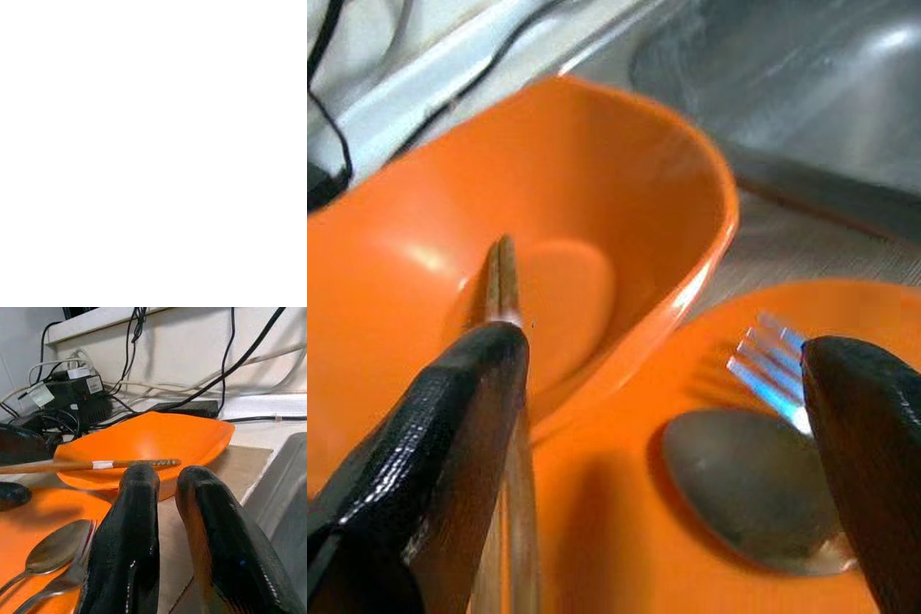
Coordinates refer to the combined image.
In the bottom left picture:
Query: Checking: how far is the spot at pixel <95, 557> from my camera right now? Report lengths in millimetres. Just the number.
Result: 61
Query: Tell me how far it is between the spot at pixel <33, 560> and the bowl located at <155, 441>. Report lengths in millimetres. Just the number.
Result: 203
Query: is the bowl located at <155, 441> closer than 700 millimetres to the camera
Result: Yes
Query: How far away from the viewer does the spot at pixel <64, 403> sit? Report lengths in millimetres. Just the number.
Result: 575
